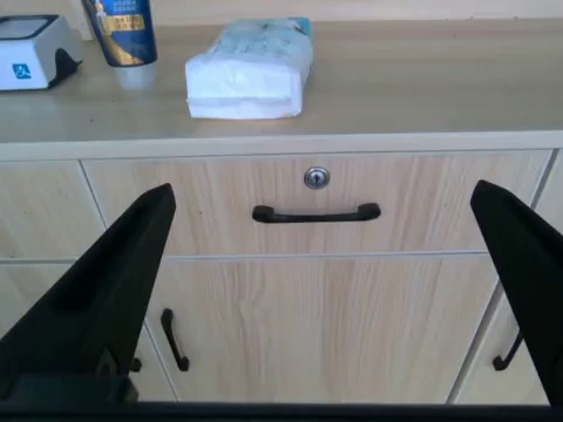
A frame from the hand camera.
The distance from the camera to the tissue pack near x=250, y=68 is 28.0 centimeters.
The distance from the camera to the scanner near x=11, y=53 is 38.6 centimeters.
The distance from the camera to point x=203, y=203 is 31.1 centimeters.
